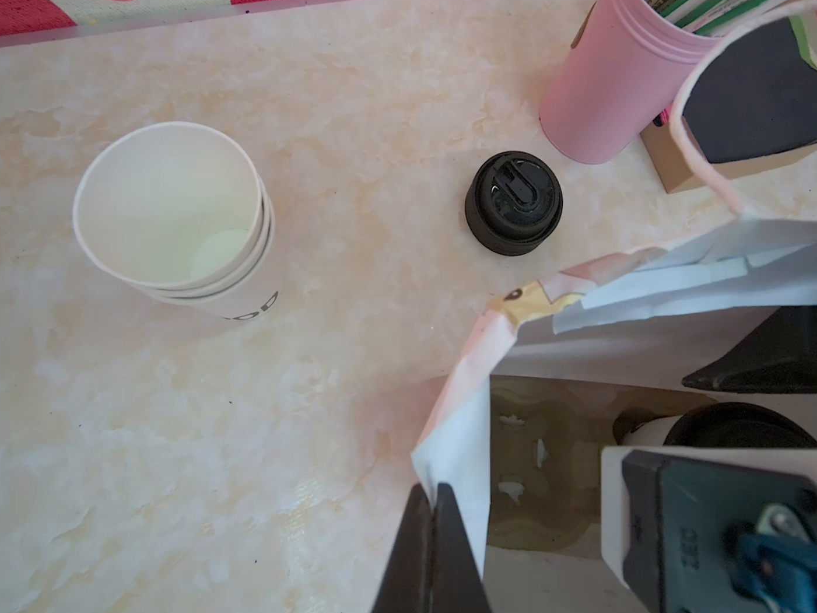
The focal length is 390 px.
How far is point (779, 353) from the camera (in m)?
0.14
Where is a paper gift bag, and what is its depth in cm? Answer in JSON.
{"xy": [713, 283], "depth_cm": 13.3}
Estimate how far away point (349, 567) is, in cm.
29.4
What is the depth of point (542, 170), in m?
0.37
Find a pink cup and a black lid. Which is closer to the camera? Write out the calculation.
Pink cup: pixel (631, 60), depth: about 32.2 cm
Black lid: pixel (515, 199), depth: about 35.8 cm
Compare the depths: 32.2 < 35.8
Answer: pink cup
